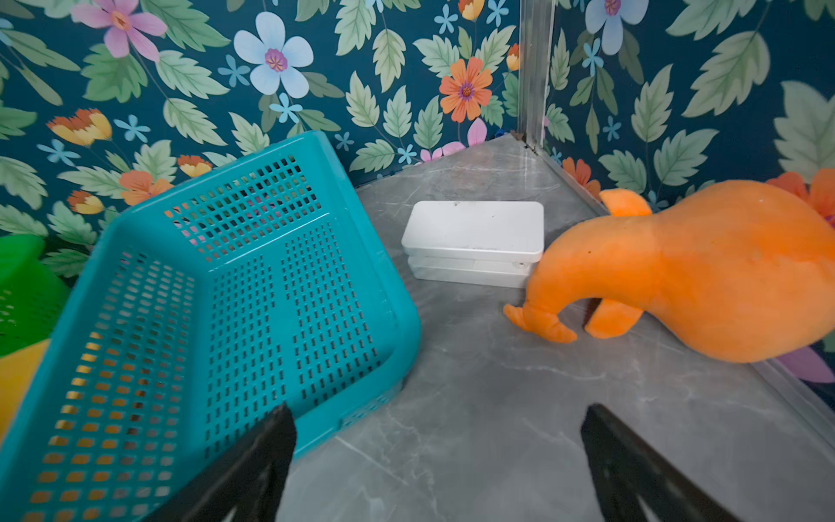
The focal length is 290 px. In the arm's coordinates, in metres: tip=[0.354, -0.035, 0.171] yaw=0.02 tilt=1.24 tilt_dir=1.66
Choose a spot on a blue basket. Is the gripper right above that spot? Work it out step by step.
Blue basket: at (239, 305)
Going straight down, the gripper lands at: (479, 495)
Gap right in the picture ≈ -0.272 m
Gap up in the picture ≈ 0.175 m
Picture right, in the arm's axes = (cos(yaw), sin(yaw)) = (cos(0.02), sin(0.02)) = (1.000, 0.020)
Picture up, in the arm's axes = (-sin(yaw), cos(yaw)) = (-0.020, 1.000)
Move = gap right · picture right + gap up · picture up = -0.272 · (1.000, 0.020) + 0.175 · (-0.020, 1.000) = (-0.276, 0.170) m
Target = tip + move = (0.354, -0.035) + (-0.276, 0.170) = (0.078, 0.135) m
Distance to move = √((-0.276)² + 0.170²) = 0.324 m
Lined up (within 0.02 m)? 0.324 ≥ 0.02, so no
